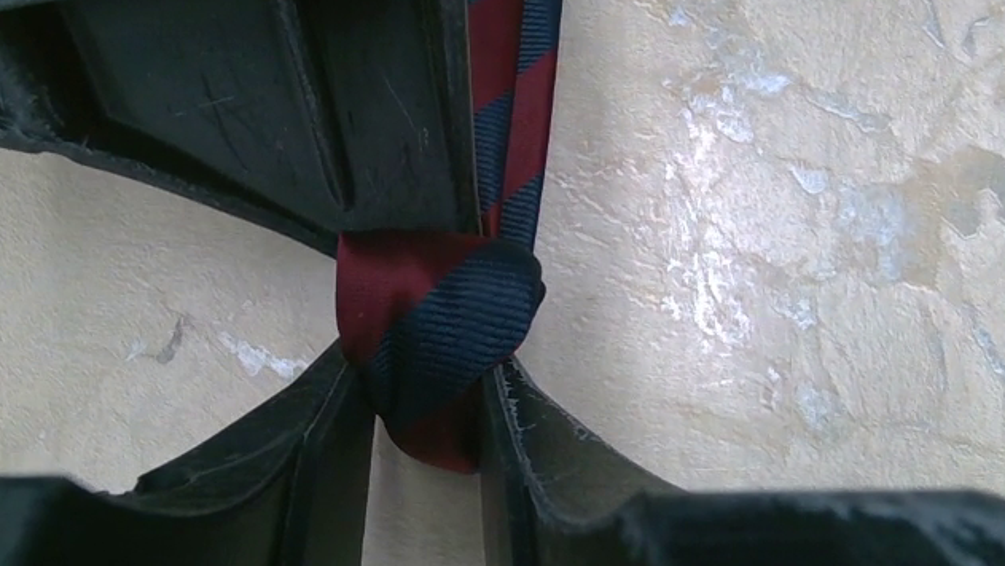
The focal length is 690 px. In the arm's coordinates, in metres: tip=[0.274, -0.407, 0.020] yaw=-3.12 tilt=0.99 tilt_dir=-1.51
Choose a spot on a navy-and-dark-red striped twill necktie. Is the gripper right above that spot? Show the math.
Navy-and-dark-red striped twill necktie: pixel (440, 292)
Where the gripper would land: (426, 344)
Offset right in the picture ≈ 0.005 m
Offset up in the picture ≈ 0.010 m
Picture right, in the arm's axes = (cos(yaw), sin(yaw)) = (cos(-3.12), sin(-3.12)) = (-1.000, -0.022)
Picture up, in the arm's axes = (-sin(yaw), cos(yaw)) = (0.022, -1.000)
Move = offset right * picture right + offset up * picture up = 0.005 * (-1.000, -0.022) + 0.010 * (0.022, -1.000) = (-0.005, -0.010) m
Goal = tip + move = (0.274, -0.407) + (-0.005, -0.010) = (0.269, -0.417) m
Length of the move = sqrt((-0.005)^2 + (-0.010)^2) = 0.011 m
Lined up (within 0.02 m)? 0.011 < 0.02, so yes
